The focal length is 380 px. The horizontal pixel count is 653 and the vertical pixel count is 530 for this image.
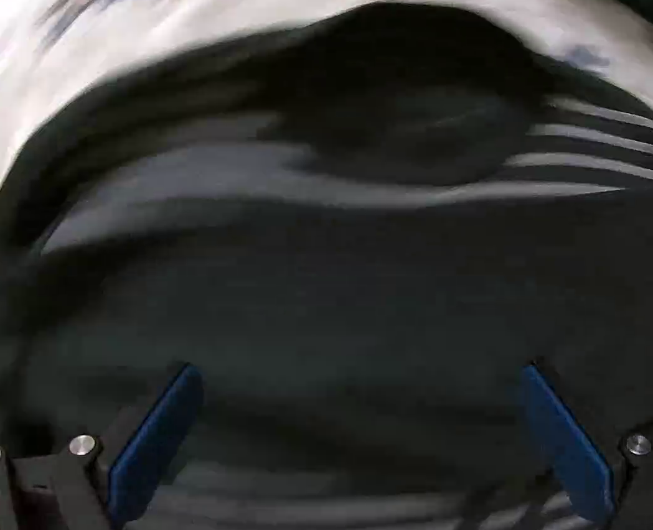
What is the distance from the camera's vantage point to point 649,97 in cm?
20.0

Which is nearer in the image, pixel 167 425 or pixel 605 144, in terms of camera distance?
pixel 167 425

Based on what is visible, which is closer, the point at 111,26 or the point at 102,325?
the point at 102,325

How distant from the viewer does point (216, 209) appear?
0.576 feet

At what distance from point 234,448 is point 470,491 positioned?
111 mm

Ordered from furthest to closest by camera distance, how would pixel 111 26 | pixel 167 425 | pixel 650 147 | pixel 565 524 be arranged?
pixel 111 26
pixel 650 147
pixel 565 524
pixel 167 425

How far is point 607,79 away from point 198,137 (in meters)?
0.285

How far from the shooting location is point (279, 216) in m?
0.176

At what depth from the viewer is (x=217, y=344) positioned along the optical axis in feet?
0.538

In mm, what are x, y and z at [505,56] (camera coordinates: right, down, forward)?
(103, -123, 182)

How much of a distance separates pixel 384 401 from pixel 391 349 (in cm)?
2.3

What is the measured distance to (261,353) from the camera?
0.163m

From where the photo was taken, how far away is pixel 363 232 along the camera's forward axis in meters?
0.173

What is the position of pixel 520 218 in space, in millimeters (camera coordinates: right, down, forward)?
(96, -23, 172)

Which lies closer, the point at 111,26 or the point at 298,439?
the point at 298,439

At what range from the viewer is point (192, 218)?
17.4 centimetres

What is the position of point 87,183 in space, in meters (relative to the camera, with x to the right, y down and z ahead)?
(-0.134, -0.043, 0.179)

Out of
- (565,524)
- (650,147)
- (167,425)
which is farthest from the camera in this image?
(650,147)

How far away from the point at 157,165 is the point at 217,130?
37mm

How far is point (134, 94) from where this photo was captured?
0.171 m

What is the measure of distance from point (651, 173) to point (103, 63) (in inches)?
15.43

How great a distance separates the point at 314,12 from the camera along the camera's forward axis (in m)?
0.216

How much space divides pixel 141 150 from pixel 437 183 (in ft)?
0.514
